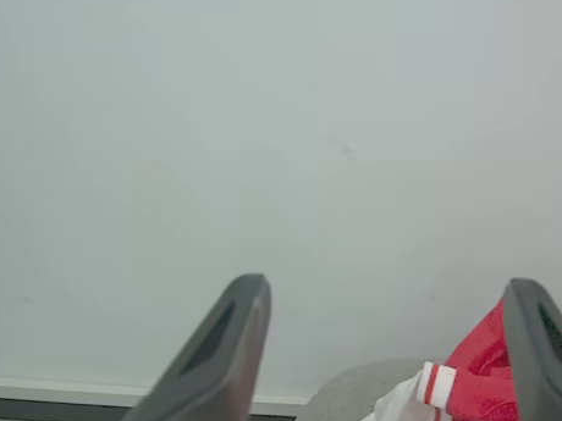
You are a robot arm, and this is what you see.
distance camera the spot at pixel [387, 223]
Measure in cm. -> 65.7
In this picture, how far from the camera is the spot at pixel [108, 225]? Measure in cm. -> 70.7
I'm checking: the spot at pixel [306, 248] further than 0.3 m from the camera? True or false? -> True.
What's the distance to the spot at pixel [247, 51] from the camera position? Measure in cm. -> 60.4
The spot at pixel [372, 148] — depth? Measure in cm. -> 62.5
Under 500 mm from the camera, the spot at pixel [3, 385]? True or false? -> False.
